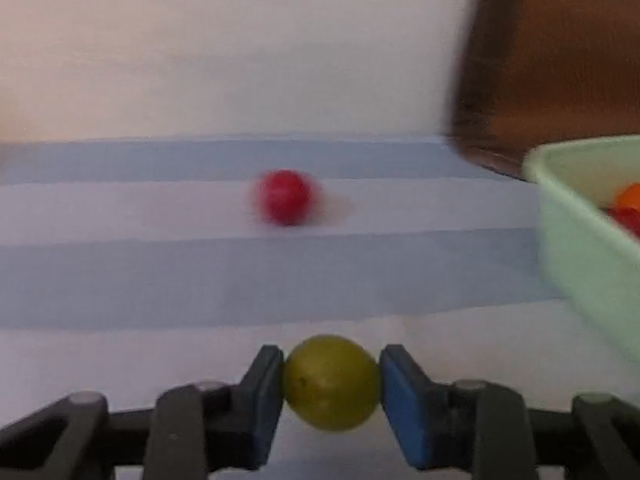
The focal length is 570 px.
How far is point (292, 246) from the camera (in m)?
0.26
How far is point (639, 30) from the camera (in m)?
0.40
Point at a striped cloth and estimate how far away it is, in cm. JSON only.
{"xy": [4, 279], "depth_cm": 21.3}
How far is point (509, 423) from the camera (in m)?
0.09
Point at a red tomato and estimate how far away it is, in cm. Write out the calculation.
Position in the image: (285, 193)
Edges: (255, 189), (312, 204)
Span in the image = √((312 − 255)² + (204 − 189)²) = 59 px
True span ≈ 2.8 cm
Depth = focal length × true span / span in the image = 570 × 2.8 / 59 = 27.1 cm
